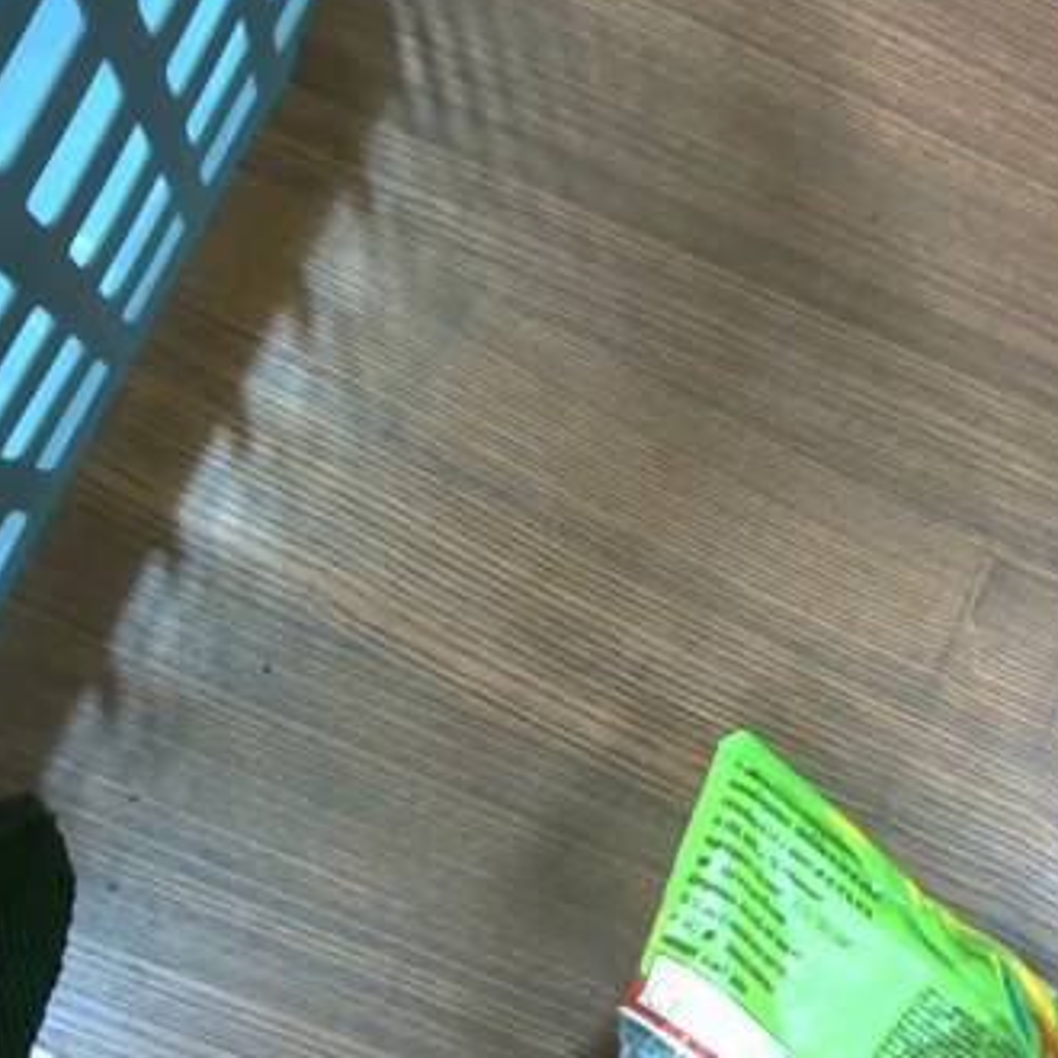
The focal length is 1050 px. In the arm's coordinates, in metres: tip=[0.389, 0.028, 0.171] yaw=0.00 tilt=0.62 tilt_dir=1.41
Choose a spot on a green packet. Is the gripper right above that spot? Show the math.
Green packet: pixel (806, 960)
Where the gripper would land: (508, 719)
Error right in the picture ≈ 0.072 m
Error up in the picture ≈ -0.055 m
Picture right, in the arm's axes = (cos(yaw), sin(yaw)) = (cos(0.00), sin(0.00)) = (1.000, 0.000)
Picture up, in the arm's axes = (-sin(yaw), cos(yaw)) = (0.000, 1.000)
Move = error right × picture right + error up × picture up = 0.072 × (1.000, 0.000) + (-0.055) × (0.000, 1.000) = (0.072, -0.055) m
Target = tip + move = (0.389, 0.028) + (0.072, -0.055) = (0.461, -0.027) m
Distance to move = √(0.072² + (-0.055)²) = 0.091 m
Lined up (within 0.02 m)? 0.091 ≥ 0.02, so no
